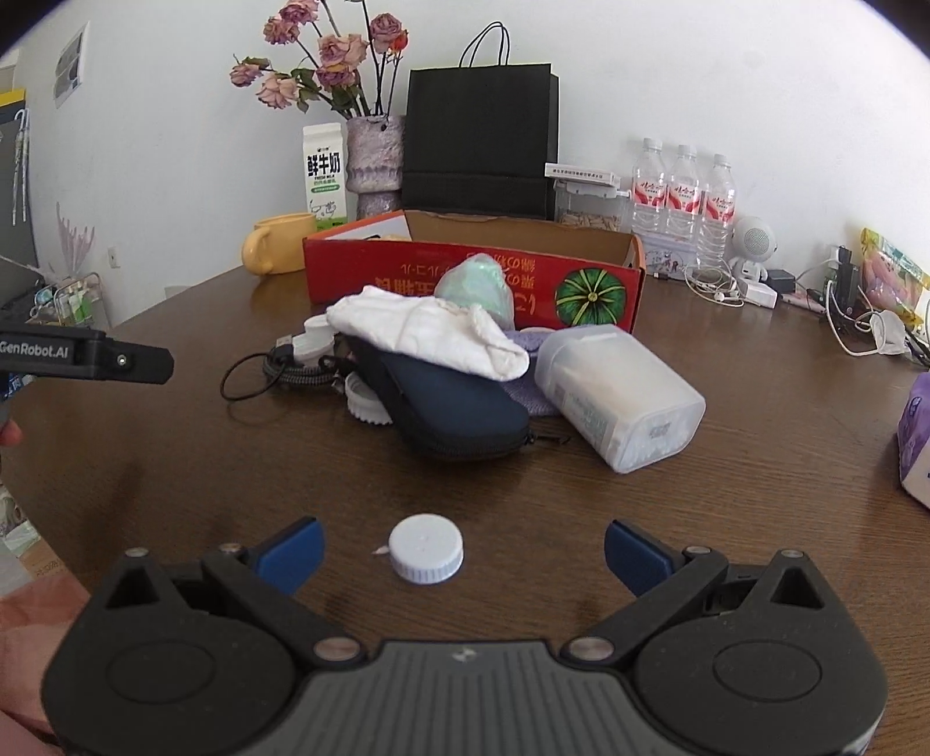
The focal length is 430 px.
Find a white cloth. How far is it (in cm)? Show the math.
Position in the image: (430, 329)
Opposite edges: (335, 304), (527, 353)
Size in pixels = sqrt((527 - 335)^2 + (353 - 304)^2) = 198 px
Physical size: about 11.2 cm
Depth = focal length * physical size / size in pixels = 430 * 11.2 / 198 = 24.3 cm
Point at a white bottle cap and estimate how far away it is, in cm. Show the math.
Position in the image: (428, 549)
Opposite edges: (390, 556), (462, 541)
Size in pixels = sqrt((462 - 390)^2 + (556 - 541)^2) = 74 px
Physical size: about 2.9 cm
Depth = focal length * physical size / size in pixels = 430 * 2.9 / 74 = 16.9 cm
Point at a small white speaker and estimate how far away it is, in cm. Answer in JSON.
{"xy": [754, 237], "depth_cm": 55.1}
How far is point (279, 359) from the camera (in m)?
0.27
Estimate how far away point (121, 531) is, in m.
0.16
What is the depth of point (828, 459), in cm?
22.3
